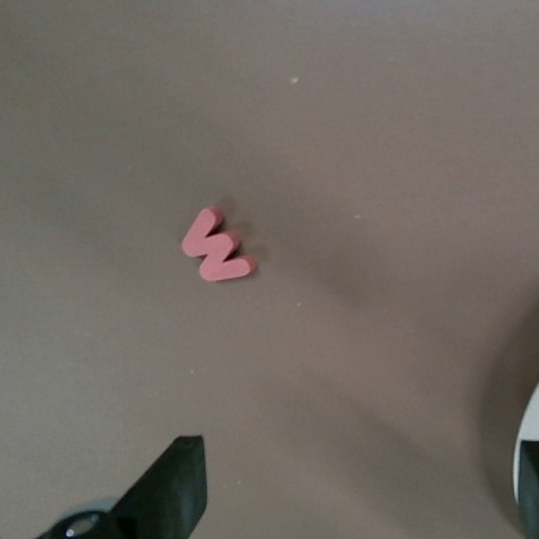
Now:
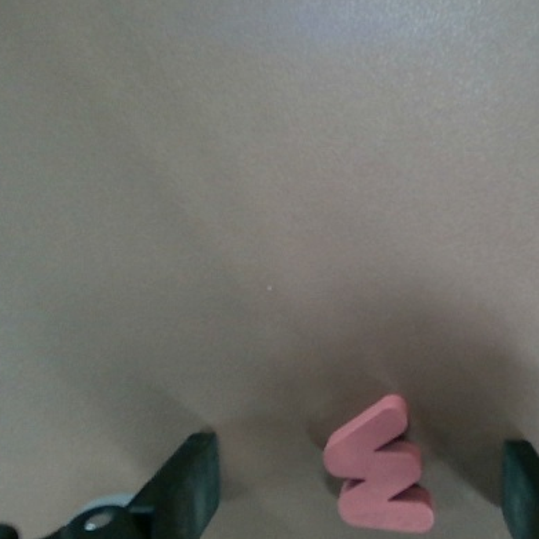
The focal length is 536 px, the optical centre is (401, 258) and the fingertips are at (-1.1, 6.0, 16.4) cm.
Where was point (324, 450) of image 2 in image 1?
[182, 243]
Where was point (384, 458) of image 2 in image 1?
[212, 239]
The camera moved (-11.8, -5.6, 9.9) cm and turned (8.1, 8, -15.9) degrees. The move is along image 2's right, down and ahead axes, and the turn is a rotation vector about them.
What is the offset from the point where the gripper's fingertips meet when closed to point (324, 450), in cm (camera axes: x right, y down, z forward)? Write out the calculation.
In image 1: (182, 243)
Lens distortion: small
With the camera's turn undone = (182, 243) rotated by (-8.1, -8, 15.9) degrees = (93, 245)
Disparity in x = 93 - 324 = -231 px
Pixels from centre = 93 - 401 = -308 px
Depth = (focal length * move right - pixels from centre * move ahead) / disparity = (536 * (-11.8) - (-308) * 9.9) / (-231) = (-6324.8 - (-3049.2)) / (-231) = -3275.6 / (-231) = 14.2 cm
Right of the camera = (x - centre x) * depth / focal length = (324 - 401) * 14.2 / 536 = -2.0 cm
Down from the camera = (y - centre y) * depth / focal length = (450 - 258) * 14.2 / 536 = 5.1 cm
Offset = (right, down, depth) - fingertips = (-2.0, 5.1, 14.2) - (-1.1, 6.0, 16.4) = (-0.9, -0.9, -2.2) cm
Is that point where the fingertips would close? maybe
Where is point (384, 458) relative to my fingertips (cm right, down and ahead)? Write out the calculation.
In image 1: (212, 239)
Lens distortion: small
With the camera's turn undone = (212, 239) rotated by (-8.1, -8, 15.9) degrees = (127, 250)
Disparity in x = 127 - 384 = -257 px
Pixels from centre = 127 - 401 = -274 px
Depth = (focal length * move right - pixels from centre * move ahead) / disparity = (536 * (-11.8) - (-274) * 9.9) / (-257) = (-6324.8 - (-2712.6)) / (-257) = -3612.2 / (-257) = 14.1 cm
Right of the camera = (x - centre x) * depth / focal length = (384 - 401) * 14.1 / 536 = -0.4 cm
Down from the camera = (y - centre y) * depth / focal length = (458 - 258) * 14.1 / 536 = 5.3 cm
Offset = (right, down, depth) - fingertips = (-0.4, 5.3, 14.1) - (-1.1, 6.0, 16.4) = (0.7, -0.7, -2.3) cm
Is that point where the fingertips would close? yes
